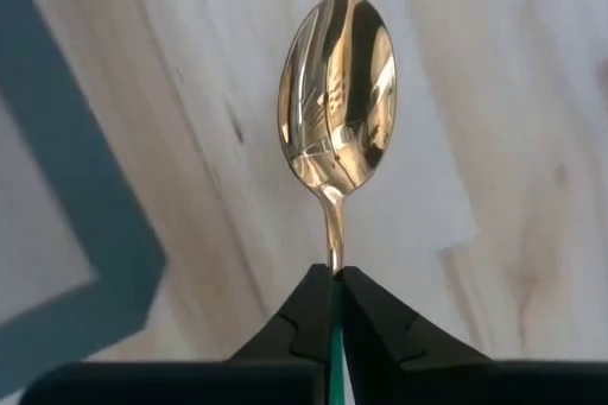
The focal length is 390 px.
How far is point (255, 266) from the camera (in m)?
0.15
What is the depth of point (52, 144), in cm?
13.9
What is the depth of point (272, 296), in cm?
15.2
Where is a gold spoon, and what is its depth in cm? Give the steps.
Position in the image: (336, 108)
Opposite edges: (279, 132), (389, 139)
Apparent size = √((389 - 279)² + (139 - 132)²) = 110 px
True size ≈ 3.0 cm
Distance from the camera = focal length × true size / apparent size = 390 × 3.0 / 110 = 10.6 cm
